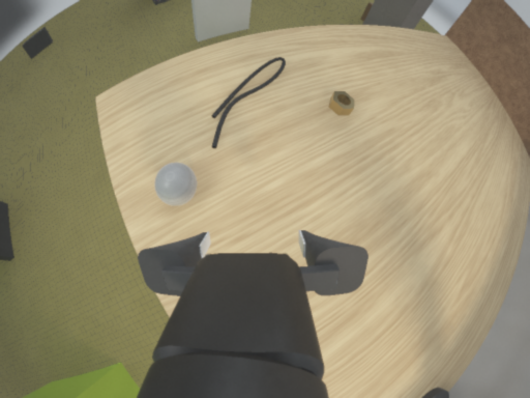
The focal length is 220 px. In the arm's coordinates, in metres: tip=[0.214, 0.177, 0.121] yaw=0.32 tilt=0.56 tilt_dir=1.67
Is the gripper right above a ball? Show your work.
Ball: pixel (175, 183)
Going straight down, the gripper lands at: (249, 244)
Error right in the image ≈ -0.068 m
Error up in the image ≈ 0.049 m
Image right, in the arm's axes = (cos(yaw), sin(yaw)) = (cos(0.32), sin(0.32)) = (0.949, 0.315)
Image up, in the arm's axes = (-sin(yaw), cos(yaw)) = (-0.315, 0.949)
Move = error right * image right + error up * image up = -0.068 * (0.949, 0.315) + 0.049 * (-0.315, 0.949) = (-0.080, 0.025) m
Target = tip + move = (0.214, 0.177) + (-0.080, 0.025) = (0.134, 0.202) m
Distance to move = sqrt((-0.080)^2 + 0.025^2) = 0.084 m
Lined up (within 0.02 m)? 0.084 >= 0.02, so no
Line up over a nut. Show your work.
Nut: pixel (344, 100)
Going straight down, the gripper lands at: (249, 244)
Error right in the image ≈ 0.134 m
Error up in the image ≈ 0.195 m
Image right, in the arm's axes = (cos(yaw), sin(yaw)) = (cos(0.32), sin(0.32)) = (0.949, 0.315)
Image up, in the arm's axes = (-sin(yaw), cos(yaw)) = (-0.315, 0.949)
Move = error right * image right + error up * image up = 0.134 * (0.949, 0.315) + 0.195 * (-0.315, 0.949) = (0.066, 0.227) m
Target = tip + move = (0.214, 0.177) + (0.066, 0.227) = (0.280, 0.404) m
Distance to move = sqrt(0.066^2 + 0.227^2) = 0.236 m
Lined up before the move (within 0.02 m)? 0.236 >= 0.02, so no
